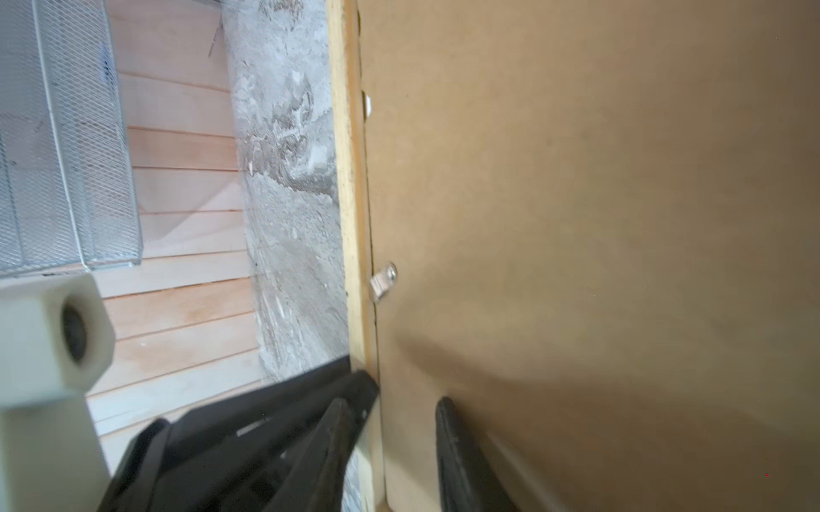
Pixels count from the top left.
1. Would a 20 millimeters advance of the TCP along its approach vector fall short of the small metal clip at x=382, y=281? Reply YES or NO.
YES
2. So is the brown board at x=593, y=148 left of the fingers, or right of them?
right
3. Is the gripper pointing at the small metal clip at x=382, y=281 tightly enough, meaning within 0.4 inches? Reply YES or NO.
NO
